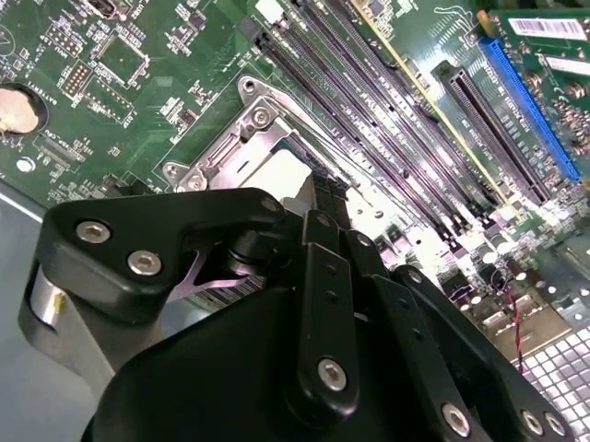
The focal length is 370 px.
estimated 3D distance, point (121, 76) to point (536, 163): 8.1in
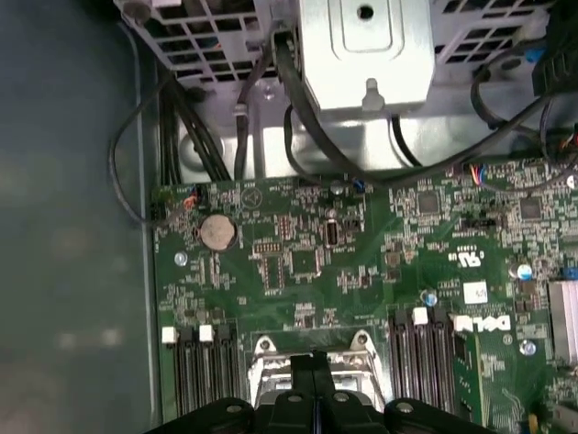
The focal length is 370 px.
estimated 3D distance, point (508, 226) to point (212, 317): 7.0in
